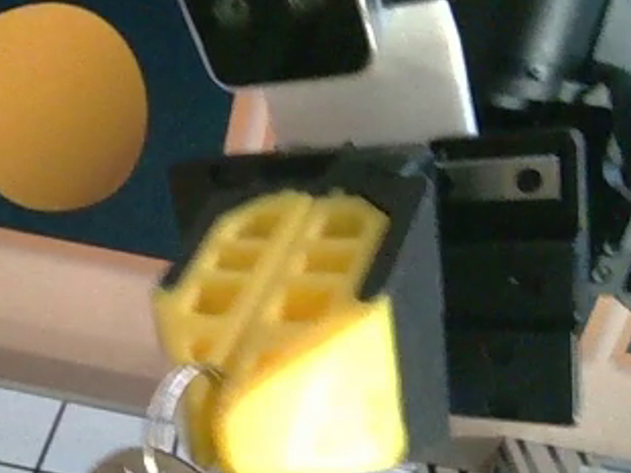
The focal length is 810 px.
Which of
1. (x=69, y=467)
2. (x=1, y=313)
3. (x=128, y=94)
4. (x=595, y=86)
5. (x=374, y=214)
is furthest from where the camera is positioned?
(x=1, y=313)

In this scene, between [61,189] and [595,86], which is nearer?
[595,86]

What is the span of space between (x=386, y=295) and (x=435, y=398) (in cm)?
3.4

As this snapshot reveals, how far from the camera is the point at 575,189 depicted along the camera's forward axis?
0.19m

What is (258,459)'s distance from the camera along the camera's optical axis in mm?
135

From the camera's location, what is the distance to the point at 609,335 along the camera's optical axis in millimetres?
765

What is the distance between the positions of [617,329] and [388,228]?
0.66 m

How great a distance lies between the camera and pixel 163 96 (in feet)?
2.17

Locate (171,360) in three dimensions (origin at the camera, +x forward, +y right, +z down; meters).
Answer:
(0.147, -0.027, 0.023)

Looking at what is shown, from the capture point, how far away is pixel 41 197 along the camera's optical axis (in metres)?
0.69

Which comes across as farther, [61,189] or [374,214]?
[61,189]

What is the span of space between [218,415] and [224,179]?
88 mm

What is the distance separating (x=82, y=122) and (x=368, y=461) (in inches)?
22.62

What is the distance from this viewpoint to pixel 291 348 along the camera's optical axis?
0.459 feet

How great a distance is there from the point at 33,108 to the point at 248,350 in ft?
1.89

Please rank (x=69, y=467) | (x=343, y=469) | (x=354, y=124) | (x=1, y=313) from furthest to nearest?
(x=1, y=313) > (x=69, y=467) > (x=354, y=124) > (x=343, y=469)

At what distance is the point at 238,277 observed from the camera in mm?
160

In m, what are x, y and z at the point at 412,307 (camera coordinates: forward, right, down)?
(0.156, 0.018, 0.014)

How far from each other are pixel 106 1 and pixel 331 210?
520mm

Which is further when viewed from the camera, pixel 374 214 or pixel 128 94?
pixel 128 94

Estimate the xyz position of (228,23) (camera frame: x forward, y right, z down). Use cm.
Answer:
(18.6, -2.0, -4.9)

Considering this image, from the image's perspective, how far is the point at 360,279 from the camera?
15.1 centimetres

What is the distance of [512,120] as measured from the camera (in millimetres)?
250
